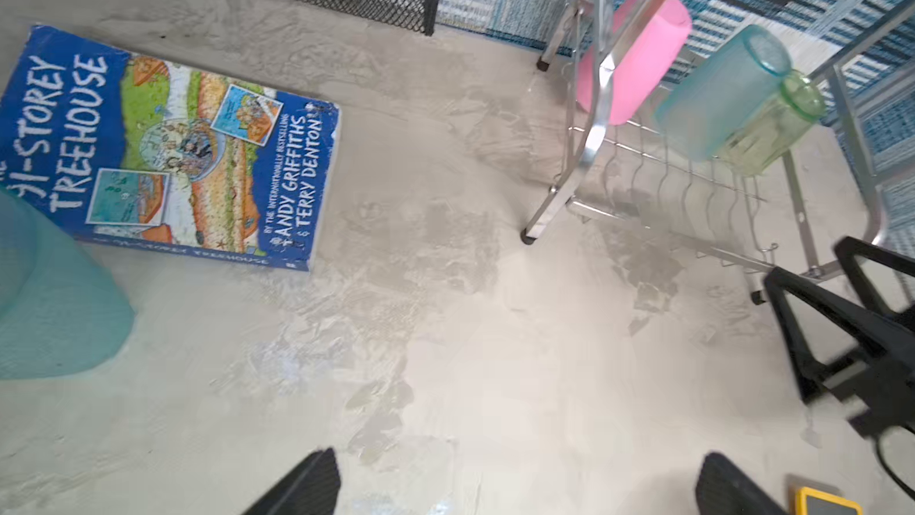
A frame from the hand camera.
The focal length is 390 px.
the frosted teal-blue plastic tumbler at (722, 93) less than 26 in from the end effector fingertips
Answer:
Yes.
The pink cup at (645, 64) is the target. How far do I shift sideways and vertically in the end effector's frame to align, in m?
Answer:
The in-plane displacement from the gripper axis to the pink cup at (645, 64) amounts to 0.125 m right and 0.070 m up.
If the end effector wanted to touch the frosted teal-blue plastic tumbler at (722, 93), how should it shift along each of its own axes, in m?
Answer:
It's 0.209 m right, 0.046 m up and 0.344 m forward in the gripper's frame.
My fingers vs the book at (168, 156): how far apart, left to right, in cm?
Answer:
It's 24.5 cm left.
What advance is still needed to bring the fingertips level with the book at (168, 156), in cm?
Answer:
21.9 cm from the fingertips.
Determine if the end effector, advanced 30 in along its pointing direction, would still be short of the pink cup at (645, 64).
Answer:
No.
